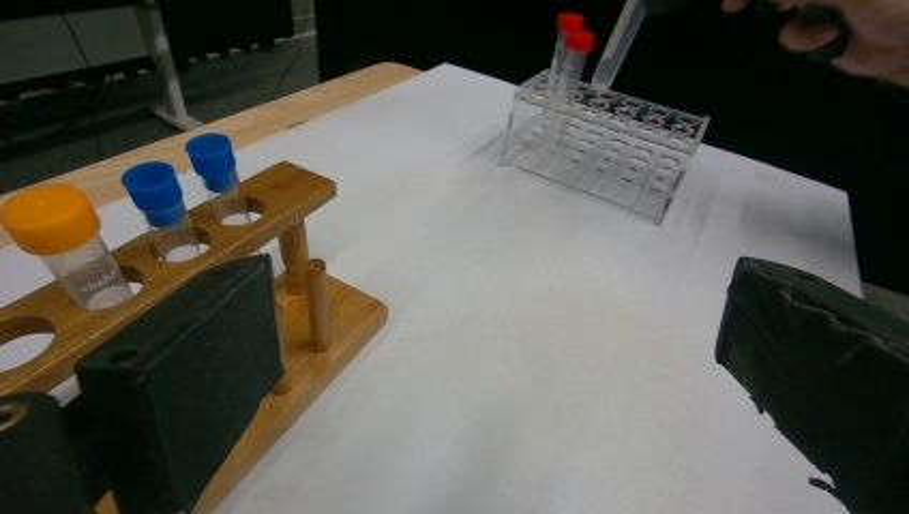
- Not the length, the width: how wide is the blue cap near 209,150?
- 1.4 cm.
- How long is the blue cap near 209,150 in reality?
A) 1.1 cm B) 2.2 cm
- B
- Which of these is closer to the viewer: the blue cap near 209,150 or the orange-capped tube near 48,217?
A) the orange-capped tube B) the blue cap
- A
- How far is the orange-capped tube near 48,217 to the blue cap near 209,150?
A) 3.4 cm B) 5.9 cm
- B
